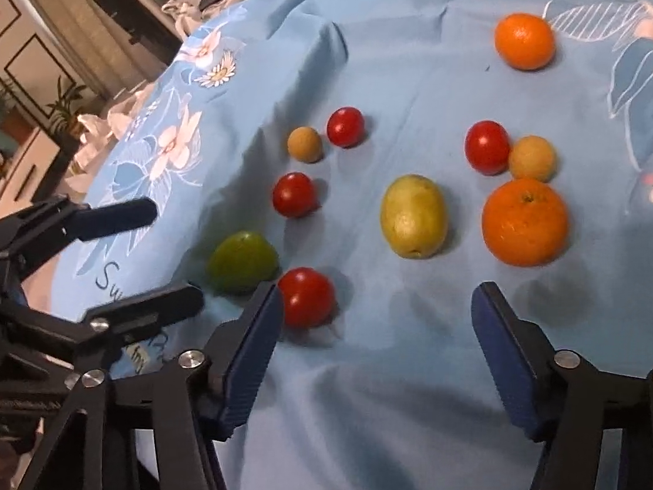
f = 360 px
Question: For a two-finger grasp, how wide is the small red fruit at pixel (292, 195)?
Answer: 28 mm

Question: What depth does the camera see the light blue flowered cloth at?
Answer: 120 mm

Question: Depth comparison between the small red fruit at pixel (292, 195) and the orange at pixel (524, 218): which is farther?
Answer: the small red fruit

